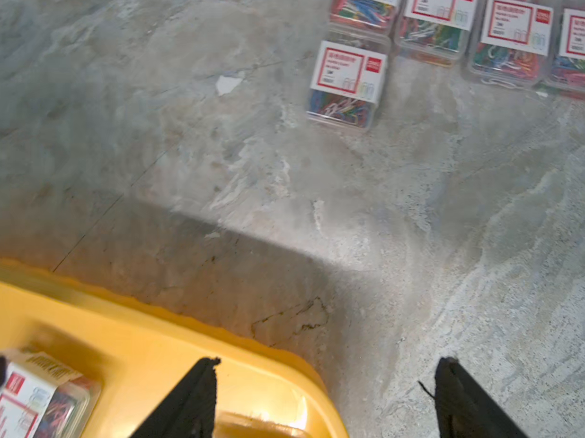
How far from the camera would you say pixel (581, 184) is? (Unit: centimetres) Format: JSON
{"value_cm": 22.0}
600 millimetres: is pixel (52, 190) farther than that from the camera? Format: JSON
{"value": false}
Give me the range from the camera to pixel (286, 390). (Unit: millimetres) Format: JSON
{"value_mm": 227}
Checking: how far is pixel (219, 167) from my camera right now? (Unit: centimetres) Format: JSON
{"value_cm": 25.1}
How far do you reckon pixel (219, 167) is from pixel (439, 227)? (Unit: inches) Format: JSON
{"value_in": 6.8}
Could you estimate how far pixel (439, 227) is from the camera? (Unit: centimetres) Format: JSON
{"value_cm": 23.0}
